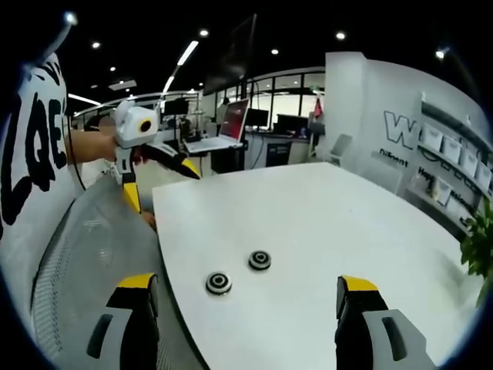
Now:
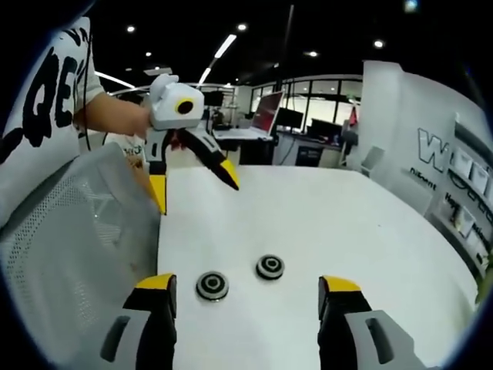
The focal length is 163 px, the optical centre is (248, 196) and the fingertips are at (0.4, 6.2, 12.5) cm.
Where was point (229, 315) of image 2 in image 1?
[236, 303]
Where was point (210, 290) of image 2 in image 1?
[217, 286]
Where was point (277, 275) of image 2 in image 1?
[266, 265]
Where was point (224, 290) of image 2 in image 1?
[228, 285]
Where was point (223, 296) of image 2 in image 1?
[228, 290]
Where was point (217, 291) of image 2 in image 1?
[223, 286]
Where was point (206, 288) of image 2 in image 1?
[214, 285]
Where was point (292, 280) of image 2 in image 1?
[280, 268]
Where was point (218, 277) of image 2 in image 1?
[222, 276]
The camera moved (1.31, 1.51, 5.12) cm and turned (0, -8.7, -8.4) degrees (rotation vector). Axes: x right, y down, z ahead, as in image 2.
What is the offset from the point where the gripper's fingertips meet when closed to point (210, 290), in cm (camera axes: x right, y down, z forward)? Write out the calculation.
Same point in image 1: (217, 286)
Lens distortion: too large to triangulate
Estimated depth ≈ 17.9 cm
Right of the camera ≈ -4.7 cm
Down from the camera ≈ 11.9 cm
From the fingertips = (right, down, depth) - fingertips = (-4.7, 11.9, 17.9) - (0.4, 6.2, 12.5) = (-5.1, 5.7, 5.4) cm
Is that point where the fingertips would close? no
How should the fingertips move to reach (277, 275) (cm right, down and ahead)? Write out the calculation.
Same point in image 1: (266, 265)
Lens distortion: small
With the camera's turn undone = (266, 265) rotated by (0, 8.7, 8.4) degrees = (281, 270)
Disparity in y = 270 - 275 = -5 px, too small to triangulate
Estimated depth ≈ 21.5 cm
Right of the camera ≈ 4.3 cm
Down from the camera ≈ 11.5 cm
From the fingertips = (right, down, depth) - fingertips = (4.3, 11.5, 21.5) - (0.4, 6.2, 12.5) = (3.9, 5.3, 9.0) cm
Is that point where the fingertips would close? no
